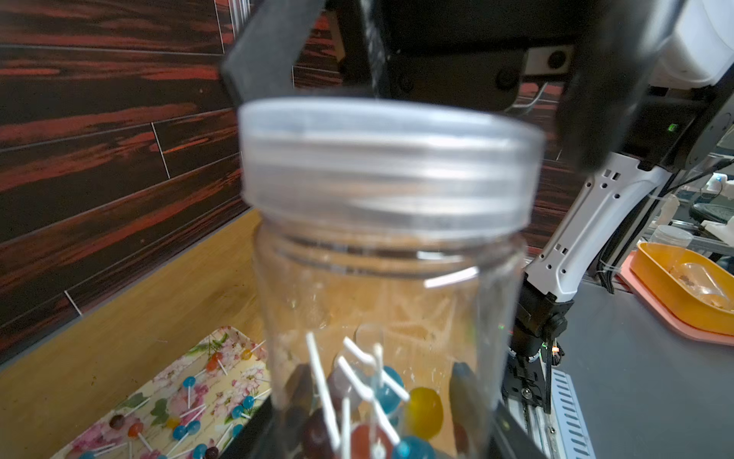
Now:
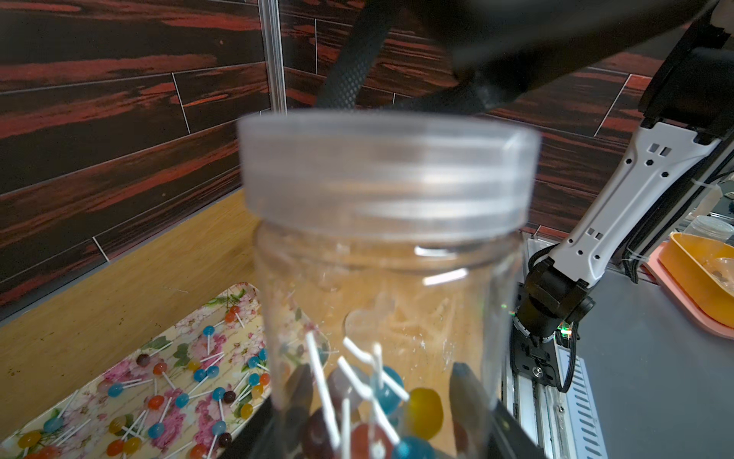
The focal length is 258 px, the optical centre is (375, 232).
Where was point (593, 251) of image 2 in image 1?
[559, 265]
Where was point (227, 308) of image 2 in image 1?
[209, 355]
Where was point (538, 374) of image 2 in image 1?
[527, 395]
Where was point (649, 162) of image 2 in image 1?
[604, 185]
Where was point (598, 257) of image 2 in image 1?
[564, 271]
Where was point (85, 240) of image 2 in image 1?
[56, 295]
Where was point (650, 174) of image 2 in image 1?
[605, 196]
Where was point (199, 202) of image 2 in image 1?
[180, 244]
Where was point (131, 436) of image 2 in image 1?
out of view
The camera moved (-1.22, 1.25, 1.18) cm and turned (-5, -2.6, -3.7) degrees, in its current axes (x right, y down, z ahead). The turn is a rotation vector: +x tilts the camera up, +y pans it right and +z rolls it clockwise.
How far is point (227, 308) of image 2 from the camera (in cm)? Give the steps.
Same point in image 1: (209, 355)
Lens distortion: small, but non-square pixels can throw off triangulation
Depth by eye: about 42.2 cm
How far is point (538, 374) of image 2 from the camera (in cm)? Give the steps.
Same point in image 1: (527, 395)
Lens distortion: small, but non-square pixels can throw off triangulation
Depth by eye: about 39.7 cm
